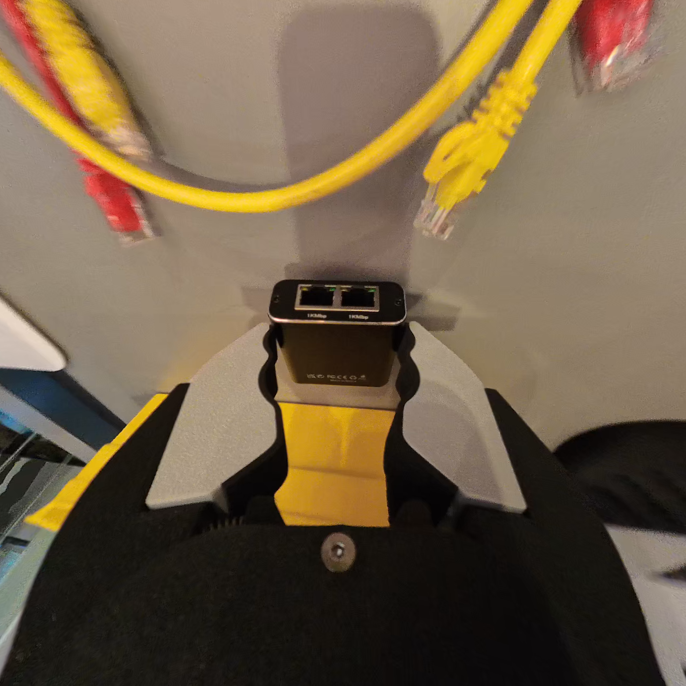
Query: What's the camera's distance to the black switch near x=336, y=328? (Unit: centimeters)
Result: About 11.5 cm
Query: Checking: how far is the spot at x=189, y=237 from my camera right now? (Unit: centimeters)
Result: About 13.9 cm
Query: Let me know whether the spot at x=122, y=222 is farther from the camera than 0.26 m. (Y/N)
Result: N
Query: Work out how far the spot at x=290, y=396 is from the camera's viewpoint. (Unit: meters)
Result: About 0.220 m
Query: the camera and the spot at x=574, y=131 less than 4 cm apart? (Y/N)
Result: N
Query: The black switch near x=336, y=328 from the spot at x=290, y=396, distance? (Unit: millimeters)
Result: About 120 mm
